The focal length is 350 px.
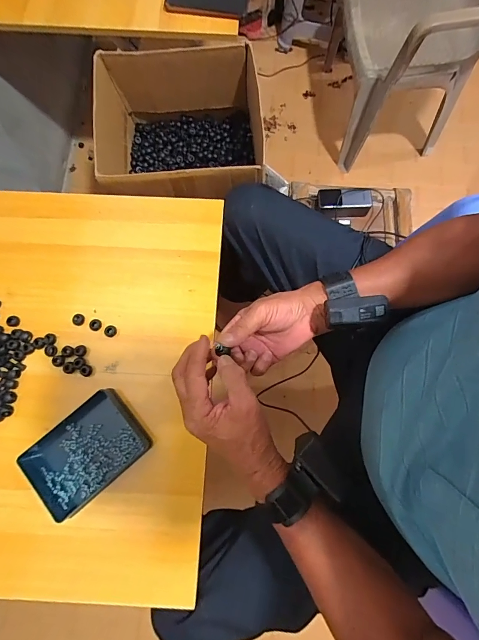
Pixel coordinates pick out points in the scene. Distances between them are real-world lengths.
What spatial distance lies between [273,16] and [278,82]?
10.17 inches

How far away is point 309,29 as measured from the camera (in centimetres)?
117.6

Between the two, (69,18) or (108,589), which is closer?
(108,589)

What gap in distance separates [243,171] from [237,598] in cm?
62.4

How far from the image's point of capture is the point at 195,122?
2.618 feet

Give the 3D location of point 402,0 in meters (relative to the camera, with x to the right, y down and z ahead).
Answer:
(0.462, -0.904, 0.931)

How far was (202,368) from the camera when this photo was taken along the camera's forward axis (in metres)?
0.37

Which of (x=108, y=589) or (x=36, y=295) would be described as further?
(x=36, y=295)

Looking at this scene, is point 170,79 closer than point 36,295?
No

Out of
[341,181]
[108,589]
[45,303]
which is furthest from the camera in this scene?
[341,181]

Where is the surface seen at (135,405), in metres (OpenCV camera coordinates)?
(-0.156, 0.128, 0.541)

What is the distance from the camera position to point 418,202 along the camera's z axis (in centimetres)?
112.0

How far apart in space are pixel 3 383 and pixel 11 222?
0.873 ft

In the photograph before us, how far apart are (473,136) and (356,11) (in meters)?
0.60

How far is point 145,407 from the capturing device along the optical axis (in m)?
0.54

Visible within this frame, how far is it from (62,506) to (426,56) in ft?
4.12

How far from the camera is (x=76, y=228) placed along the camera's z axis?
0.59 meters

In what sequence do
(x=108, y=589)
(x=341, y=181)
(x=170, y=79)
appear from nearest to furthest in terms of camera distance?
(x=108, y=589) → (x=170, y=79) → (x=341, y=181)

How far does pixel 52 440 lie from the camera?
52.1 cm

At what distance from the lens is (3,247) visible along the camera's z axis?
589 millimetres

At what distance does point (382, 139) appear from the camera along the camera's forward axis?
116.7 cm

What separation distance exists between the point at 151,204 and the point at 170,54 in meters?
0.31

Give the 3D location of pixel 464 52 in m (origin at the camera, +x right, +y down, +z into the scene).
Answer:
(0.596, -0.709, 0.871)
